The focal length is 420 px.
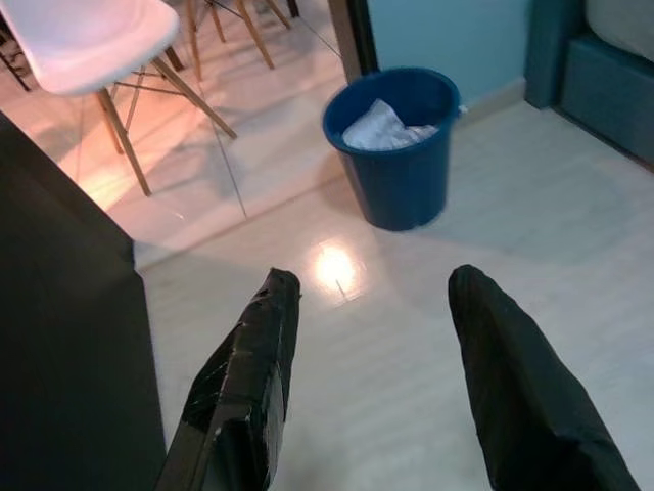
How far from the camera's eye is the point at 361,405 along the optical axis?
31.97 inches

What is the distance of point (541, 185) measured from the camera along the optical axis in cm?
98.8

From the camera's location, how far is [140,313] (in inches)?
40.44

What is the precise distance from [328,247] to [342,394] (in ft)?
1.211

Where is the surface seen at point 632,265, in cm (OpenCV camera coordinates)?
(60.8, 3.6, 83.6)

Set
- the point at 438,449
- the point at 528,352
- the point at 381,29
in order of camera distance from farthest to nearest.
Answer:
the point at 381,29
the point at 438,449
the point at 528,352

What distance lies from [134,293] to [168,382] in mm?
251

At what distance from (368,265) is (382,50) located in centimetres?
48.8

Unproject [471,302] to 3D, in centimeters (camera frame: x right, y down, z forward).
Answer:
(3.1, 1.2, 9.1)

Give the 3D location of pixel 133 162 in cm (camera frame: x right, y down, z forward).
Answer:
(-62.0, -27.1, 133.0)

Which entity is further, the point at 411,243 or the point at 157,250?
the point at 157,250

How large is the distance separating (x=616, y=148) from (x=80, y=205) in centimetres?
128.9

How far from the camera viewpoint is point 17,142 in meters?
0.881

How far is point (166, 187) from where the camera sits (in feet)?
4.549

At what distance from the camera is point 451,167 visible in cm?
110.6

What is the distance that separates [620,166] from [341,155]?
649 millimetres

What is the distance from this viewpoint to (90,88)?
1.093 metres

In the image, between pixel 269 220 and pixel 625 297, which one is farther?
pixel 269 220

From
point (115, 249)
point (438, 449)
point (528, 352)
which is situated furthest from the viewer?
point (115, 249)

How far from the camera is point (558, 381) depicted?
0.066 metres

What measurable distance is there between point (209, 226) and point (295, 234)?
0.921 ft

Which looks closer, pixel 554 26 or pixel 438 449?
pixel 438 449

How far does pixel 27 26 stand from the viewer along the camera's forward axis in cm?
119.9
